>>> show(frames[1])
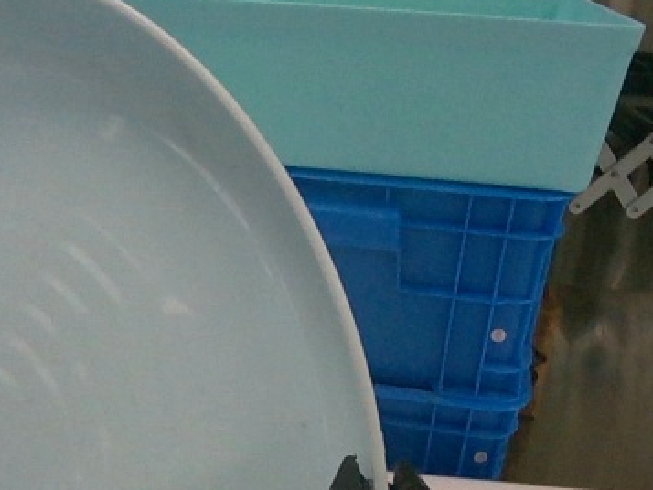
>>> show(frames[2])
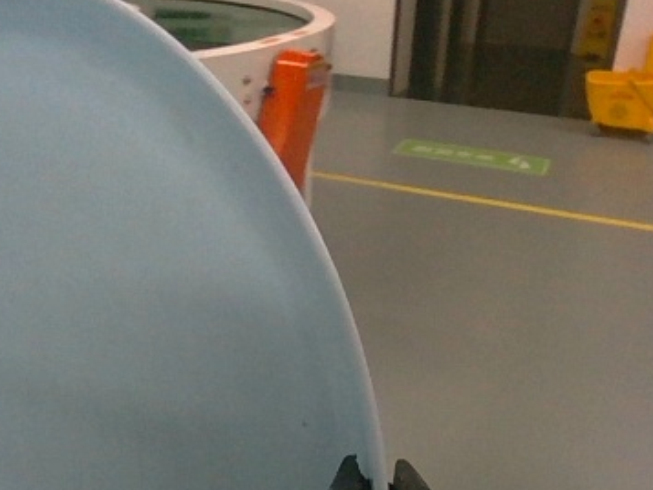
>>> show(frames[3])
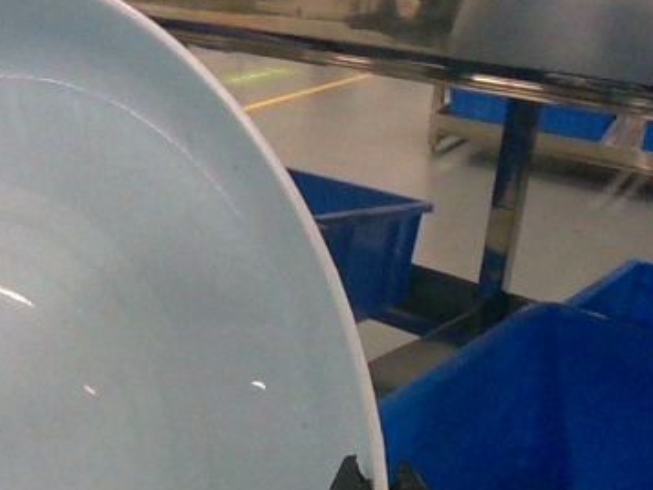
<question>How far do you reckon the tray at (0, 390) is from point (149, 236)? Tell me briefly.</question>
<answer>~4.2 cm</answer>
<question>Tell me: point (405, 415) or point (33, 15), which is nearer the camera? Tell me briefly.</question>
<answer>It's point (33, 15).</answer>
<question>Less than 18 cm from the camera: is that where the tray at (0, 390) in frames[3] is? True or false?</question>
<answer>true</answer>
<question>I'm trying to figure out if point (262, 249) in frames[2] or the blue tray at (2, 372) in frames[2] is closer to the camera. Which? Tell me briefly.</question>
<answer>Point (262, 249) in frames[2] is closer.</answer>
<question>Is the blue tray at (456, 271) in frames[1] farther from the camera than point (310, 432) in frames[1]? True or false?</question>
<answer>true</answer>
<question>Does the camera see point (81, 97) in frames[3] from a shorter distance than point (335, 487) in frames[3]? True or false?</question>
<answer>false</answer>
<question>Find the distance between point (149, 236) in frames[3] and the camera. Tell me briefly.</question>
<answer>Around 12.2 cm.</answer>
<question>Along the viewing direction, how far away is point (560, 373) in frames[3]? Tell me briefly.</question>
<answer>That's 64.9 cm.</answer>
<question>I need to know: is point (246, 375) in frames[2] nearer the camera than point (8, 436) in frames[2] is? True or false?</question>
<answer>true</answer>
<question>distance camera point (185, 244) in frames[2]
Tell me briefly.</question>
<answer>About 12.2 cm from the camera.</answer>
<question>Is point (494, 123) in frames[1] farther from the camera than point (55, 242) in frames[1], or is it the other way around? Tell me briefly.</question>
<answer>Point (494, 123) in frames[1] is the more distant one.</answer>
